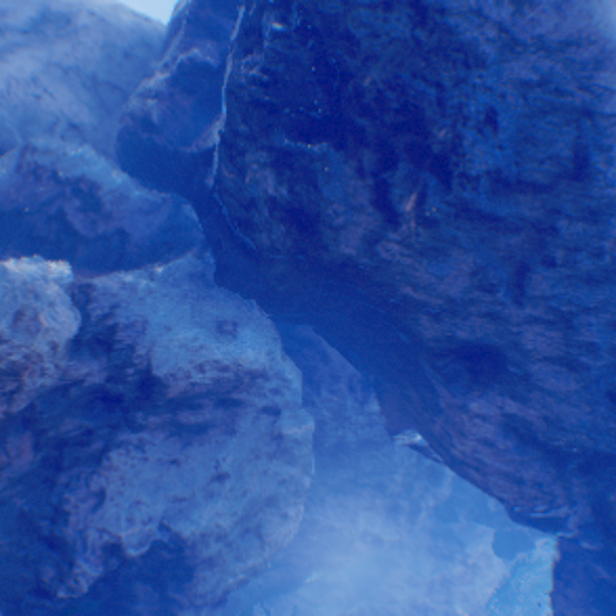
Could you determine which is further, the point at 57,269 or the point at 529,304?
the point at 529,304

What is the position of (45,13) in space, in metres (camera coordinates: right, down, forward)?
(-3.29, -3.62, 8.26)

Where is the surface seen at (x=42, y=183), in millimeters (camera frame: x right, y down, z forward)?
(-2756, -1272, 6781)

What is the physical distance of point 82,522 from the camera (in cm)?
622

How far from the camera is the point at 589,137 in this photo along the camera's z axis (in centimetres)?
551

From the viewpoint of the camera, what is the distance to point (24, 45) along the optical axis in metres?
7.88

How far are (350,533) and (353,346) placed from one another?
3.91 metres

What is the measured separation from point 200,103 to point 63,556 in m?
5.02

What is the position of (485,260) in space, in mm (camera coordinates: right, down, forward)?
(1470, -379, 5879)

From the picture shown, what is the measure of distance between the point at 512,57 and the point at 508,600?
11895 millimetres

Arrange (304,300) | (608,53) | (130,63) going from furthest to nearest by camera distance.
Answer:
(130,63) → (304,300) → (608,53)

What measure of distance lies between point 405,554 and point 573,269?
816 centimetres

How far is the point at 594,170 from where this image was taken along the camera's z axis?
18.2 feet

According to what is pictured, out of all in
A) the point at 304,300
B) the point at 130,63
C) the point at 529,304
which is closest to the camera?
the point at 529,304

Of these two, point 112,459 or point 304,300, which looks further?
point 304,300

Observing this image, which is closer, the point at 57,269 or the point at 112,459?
the point at 57,269

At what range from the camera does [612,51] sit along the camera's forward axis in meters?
5.54

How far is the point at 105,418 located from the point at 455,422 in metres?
3.39

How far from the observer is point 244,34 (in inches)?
245

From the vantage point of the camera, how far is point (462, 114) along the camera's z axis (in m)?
5.39

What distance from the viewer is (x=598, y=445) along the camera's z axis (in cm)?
635

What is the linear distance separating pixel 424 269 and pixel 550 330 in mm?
1267

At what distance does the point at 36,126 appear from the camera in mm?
7617
